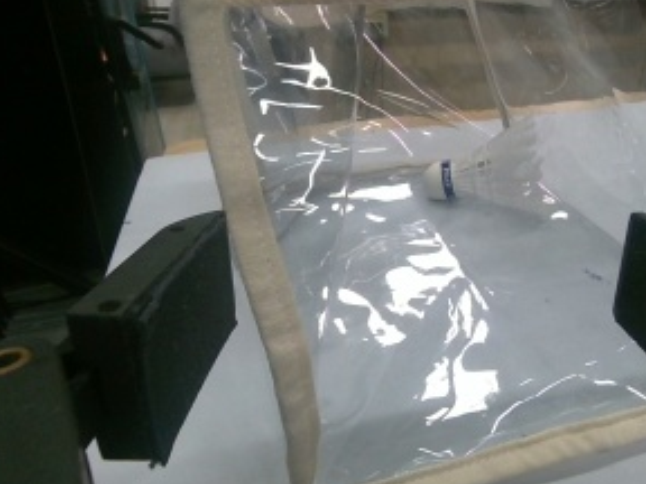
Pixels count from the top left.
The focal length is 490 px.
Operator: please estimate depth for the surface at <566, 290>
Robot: Around 235mm.
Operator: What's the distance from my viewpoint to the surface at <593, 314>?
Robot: Around 217mm.
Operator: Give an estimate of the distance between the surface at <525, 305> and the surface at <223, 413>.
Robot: Around 146mm.
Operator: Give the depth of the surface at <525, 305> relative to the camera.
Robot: Around 228mm.
